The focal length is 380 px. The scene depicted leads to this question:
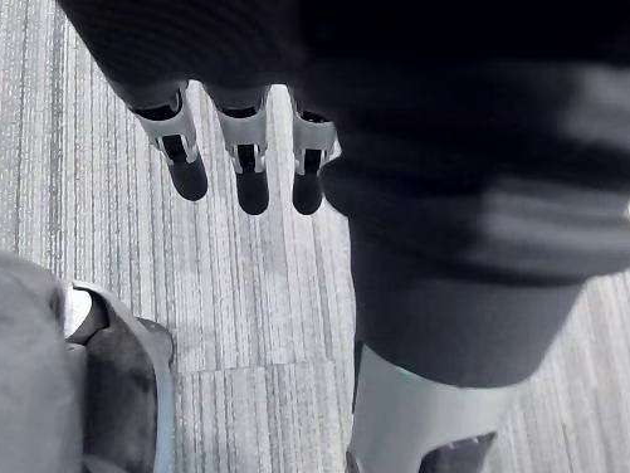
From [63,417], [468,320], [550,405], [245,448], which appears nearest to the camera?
[468,320]

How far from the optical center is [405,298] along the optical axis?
66mm

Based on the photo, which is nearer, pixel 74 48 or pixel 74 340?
pixel 74 340

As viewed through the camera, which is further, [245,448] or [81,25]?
[245,448]

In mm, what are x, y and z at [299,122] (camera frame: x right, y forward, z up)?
(-5, 132, 38)

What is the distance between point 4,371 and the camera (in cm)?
10.4

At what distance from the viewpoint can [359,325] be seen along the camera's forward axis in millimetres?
79

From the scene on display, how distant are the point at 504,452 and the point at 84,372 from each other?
2.084ft

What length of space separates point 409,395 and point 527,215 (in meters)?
0.040

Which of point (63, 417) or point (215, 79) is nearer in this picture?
point (215, 79)

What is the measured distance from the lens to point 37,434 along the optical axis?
0.105 m

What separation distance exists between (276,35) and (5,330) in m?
0.112

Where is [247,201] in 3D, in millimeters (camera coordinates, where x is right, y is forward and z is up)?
(-30, 167, 15)

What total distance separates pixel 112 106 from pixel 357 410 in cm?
50.7

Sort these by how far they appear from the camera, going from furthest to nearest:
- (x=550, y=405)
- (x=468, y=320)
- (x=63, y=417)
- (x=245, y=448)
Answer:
(x=550, y=405), (x=245, y=448), (x=63, y=417), (x=468, y=320)

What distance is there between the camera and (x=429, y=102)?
54 mm

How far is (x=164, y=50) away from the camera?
0.073 meters

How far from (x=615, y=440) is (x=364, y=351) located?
35.32 inches

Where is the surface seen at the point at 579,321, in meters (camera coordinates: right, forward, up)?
(0.510, 0.706, -0.164)

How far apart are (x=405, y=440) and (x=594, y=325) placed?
0.849 m

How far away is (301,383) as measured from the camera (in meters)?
0.474

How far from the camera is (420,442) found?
0.250ft

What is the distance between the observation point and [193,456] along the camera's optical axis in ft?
1.305
